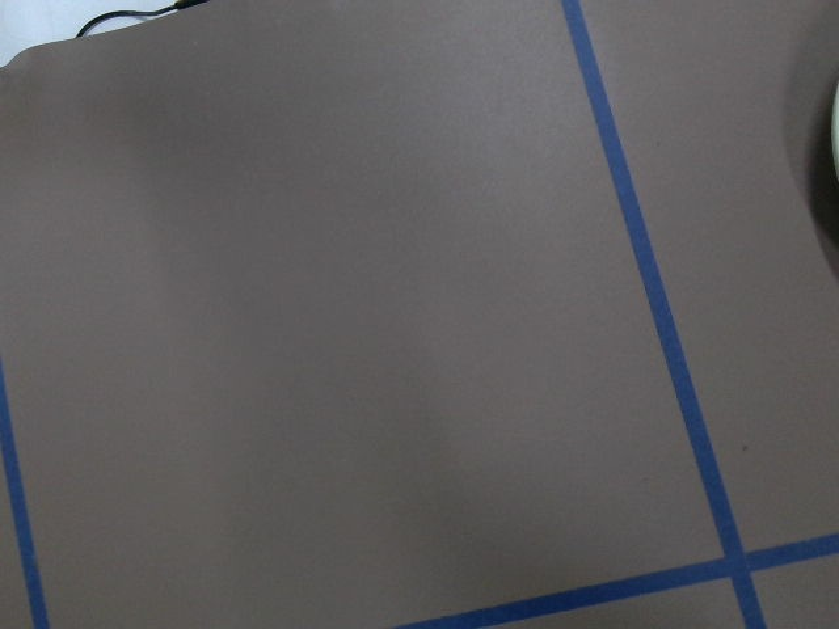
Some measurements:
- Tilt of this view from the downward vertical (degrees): 9 deg
